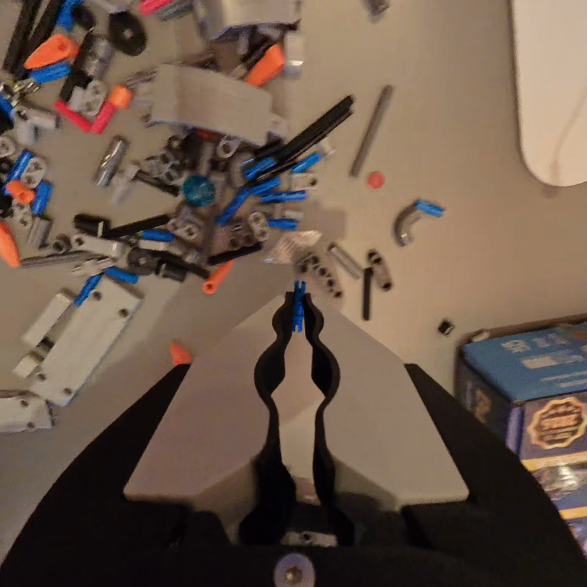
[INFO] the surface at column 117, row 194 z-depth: 0.186 meters
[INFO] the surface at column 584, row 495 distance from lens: 0.192 meters
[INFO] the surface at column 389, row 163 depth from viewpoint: 0.197 meters
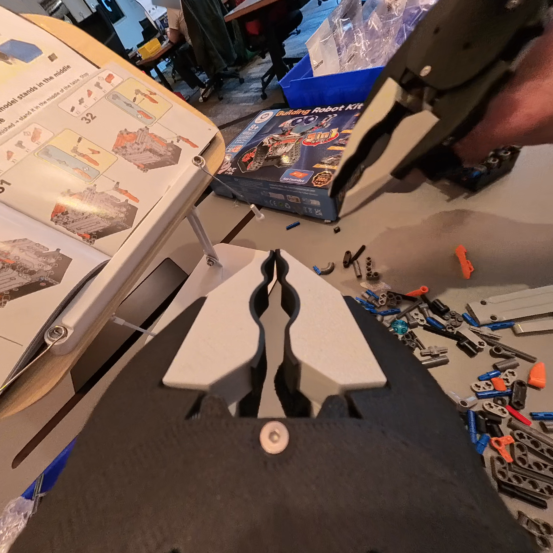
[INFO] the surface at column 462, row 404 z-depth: 0.197 meters
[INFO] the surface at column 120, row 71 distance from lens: 0.246 meters
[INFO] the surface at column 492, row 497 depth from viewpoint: 0.044 meters
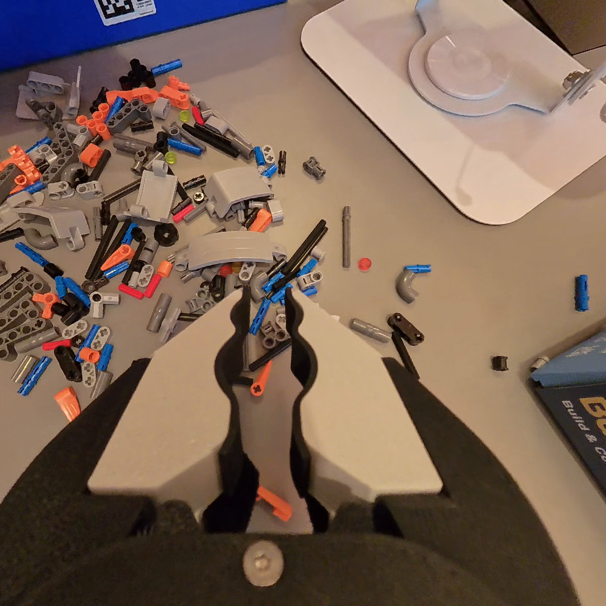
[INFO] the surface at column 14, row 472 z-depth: 0.168 meters
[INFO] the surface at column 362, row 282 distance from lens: 0.231 meters
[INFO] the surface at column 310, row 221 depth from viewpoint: 0.242 meters
